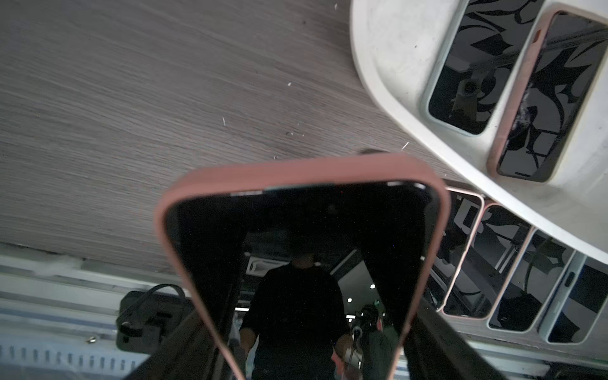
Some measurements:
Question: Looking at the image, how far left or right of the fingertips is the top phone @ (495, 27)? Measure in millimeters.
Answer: right 170 mm

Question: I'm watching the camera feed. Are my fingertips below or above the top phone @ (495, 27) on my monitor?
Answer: below

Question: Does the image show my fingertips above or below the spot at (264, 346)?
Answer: above

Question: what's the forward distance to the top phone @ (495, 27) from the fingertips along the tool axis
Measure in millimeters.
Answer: 169 mm

